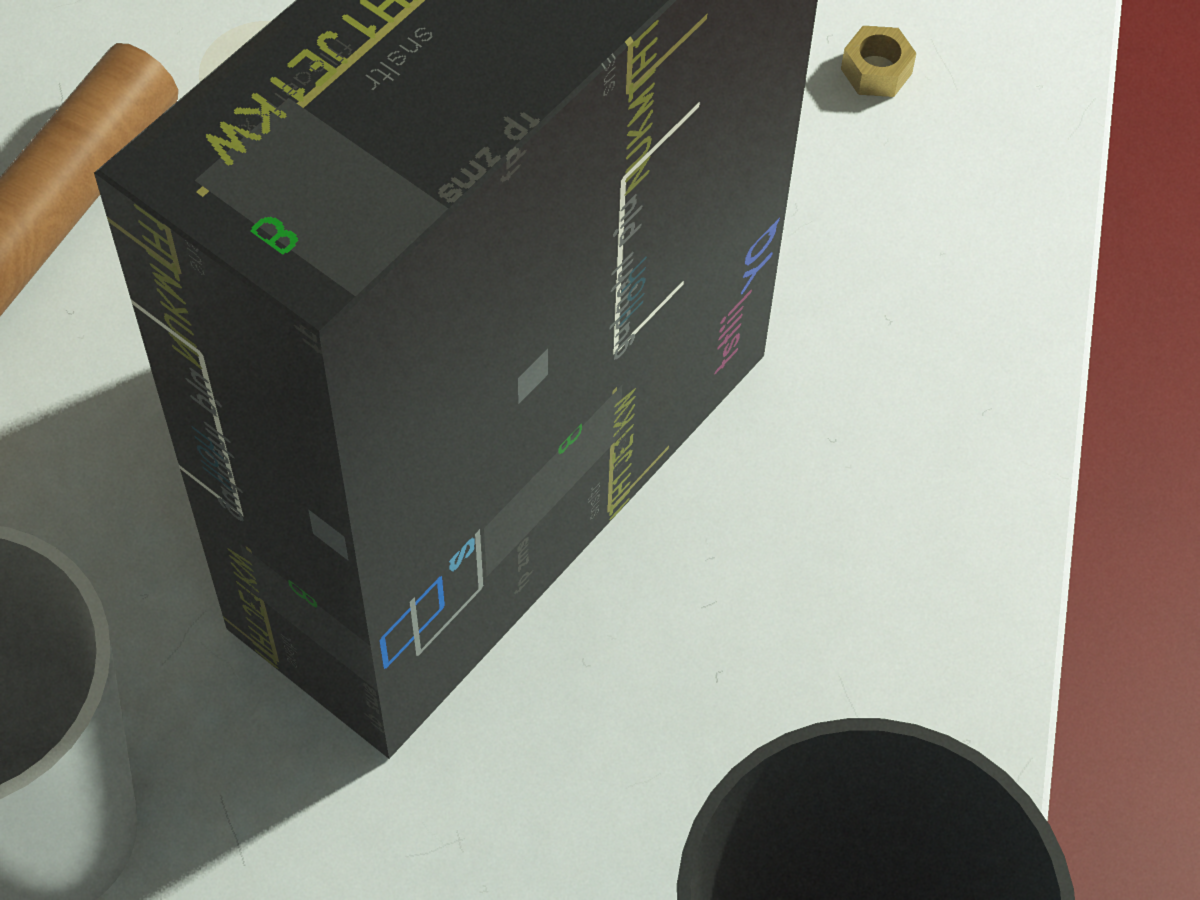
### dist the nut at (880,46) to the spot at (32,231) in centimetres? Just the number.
26.2

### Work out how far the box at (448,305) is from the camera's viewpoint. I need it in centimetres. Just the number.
44.7

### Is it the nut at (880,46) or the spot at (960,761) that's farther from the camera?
nut at (880,46)

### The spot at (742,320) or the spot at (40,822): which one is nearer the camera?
spot at (40,822)

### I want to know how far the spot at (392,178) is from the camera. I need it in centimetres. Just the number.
42.6

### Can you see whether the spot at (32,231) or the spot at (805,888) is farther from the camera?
spot at (32,231)

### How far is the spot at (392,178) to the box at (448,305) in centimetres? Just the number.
3.2

